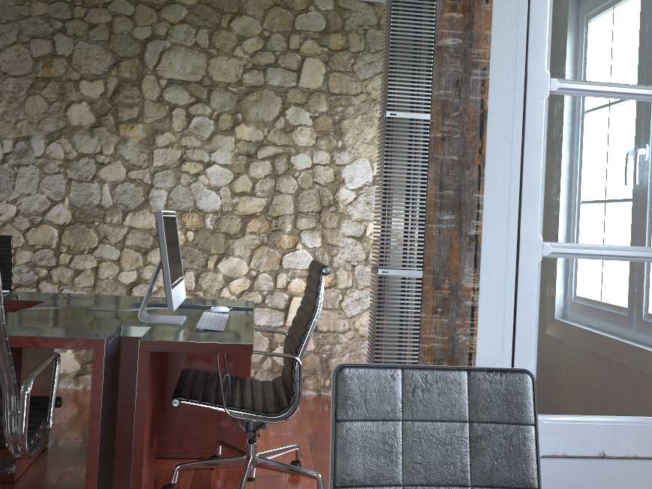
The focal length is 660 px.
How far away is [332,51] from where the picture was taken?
4608mm

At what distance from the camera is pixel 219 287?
458cm

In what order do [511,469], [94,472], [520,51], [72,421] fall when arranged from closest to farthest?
1. [511,469]
2. [520,51]
3. [94,472]
4. [72,421]

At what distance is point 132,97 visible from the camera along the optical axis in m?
4.47

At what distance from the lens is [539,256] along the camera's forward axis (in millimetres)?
1730

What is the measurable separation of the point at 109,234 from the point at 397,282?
323cm

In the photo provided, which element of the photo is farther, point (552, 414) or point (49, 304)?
point (49, 304)

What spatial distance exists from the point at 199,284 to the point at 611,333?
3.23m

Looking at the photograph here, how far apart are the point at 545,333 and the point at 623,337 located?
0.22 meters

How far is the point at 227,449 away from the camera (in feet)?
10.3

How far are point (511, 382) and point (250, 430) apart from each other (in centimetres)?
162

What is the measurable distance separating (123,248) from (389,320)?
10.5 ft

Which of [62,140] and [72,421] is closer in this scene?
[72,421]

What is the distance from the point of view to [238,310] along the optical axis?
133 inches

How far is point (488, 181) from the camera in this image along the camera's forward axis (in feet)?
5.61

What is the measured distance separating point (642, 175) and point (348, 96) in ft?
10.1

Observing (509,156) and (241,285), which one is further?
(241,285)

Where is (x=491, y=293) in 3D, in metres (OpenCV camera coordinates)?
(0.43, 0.13, 1.72)

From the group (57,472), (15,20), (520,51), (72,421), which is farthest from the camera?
(15,20)

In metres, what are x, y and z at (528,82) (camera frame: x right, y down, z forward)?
(0.53, -0.42, 1.71)

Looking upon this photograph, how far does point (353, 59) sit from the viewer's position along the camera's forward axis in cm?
462

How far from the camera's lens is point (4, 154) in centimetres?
441

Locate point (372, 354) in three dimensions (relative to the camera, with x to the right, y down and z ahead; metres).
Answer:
(0.12, 0.28, 1.70)
